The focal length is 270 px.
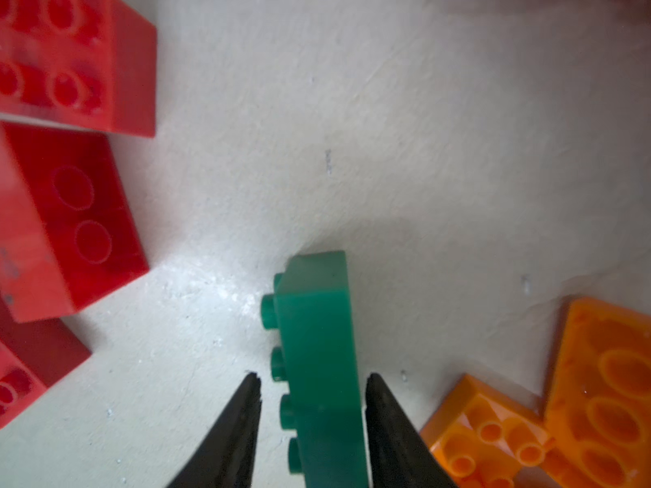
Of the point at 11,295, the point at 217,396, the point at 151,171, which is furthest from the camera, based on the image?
the point at 217,396

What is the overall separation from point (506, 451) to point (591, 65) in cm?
11.9

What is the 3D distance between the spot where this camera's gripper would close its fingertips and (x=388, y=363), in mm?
33

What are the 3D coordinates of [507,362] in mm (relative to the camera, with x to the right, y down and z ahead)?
(67, 41, 106)

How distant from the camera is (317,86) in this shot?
8.5 centimetres

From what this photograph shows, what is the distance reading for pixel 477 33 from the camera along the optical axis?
0.264ft

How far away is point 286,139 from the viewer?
0.089m

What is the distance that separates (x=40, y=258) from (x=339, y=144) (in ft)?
0.290

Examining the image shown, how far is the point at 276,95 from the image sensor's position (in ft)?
0.282

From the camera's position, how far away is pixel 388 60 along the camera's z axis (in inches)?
3.26

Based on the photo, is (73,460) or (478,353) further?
(73,460)

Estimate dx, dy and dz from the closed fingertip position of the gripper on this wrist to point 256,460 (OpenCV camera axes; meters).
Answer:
(-0.025, 0.040, 0.027)

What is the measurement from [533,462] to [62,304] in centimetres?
15.5

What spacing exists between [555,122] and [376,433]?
0.329ft

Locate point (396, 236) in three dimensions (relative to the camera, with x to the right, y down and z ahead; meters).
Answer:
(0.024, -0.002, 0.096)

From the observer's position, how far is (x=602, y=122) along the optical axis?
0.279ft

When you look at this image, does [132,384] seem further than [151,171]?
Yes

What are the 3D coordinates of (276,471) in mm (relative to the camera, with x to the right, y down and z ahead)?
(-22, 95, 123)

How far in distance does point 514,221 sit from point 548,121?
2.9cm

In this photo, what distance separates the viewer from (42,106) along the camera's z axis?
2.82 inches

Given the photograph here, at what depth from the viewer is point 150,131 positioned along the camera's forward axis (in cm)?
8.7

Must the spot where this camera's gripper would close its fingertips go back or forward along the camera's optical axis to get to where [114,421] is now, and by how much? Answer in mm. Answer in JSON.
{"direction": "forward", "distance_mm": 25}

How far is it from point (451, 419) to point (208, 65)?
0.141 metres

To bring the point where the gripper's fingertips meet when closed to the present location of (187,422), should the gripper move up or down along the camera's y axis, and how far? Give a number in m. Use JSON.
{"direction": "down", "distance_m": 0.023}

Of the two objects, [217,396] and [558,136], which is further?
[217,396]

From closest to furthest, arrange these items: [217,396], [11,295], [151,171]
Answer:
[11,295]
[151,171]
[217,396]

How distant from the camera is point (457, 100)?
0.278ft
